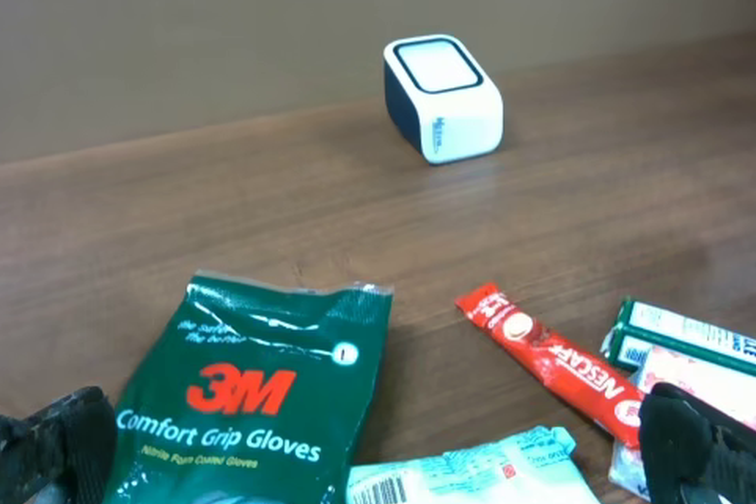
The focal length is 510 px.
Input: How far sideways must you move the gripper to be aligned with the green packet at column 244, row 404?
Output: 7.0 centimetres to the left
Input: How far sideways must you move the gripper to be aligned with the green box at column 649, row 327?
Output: 15.0 centimetres to the right
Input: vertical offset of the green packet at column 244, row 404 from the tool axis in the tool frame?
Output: 12.2 centimetres down
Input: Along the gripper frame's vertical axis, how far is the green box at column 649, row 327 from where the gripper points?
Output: 9.9 centimetres down
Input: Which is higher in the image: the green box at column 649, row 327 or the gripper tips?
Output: the green box at column 649, row 327
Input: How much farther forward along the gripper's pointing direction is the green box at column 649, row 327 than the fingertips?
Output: 16.0 centimetres
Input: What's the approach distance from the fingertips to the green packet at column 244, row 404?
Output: 12.5 centimetres
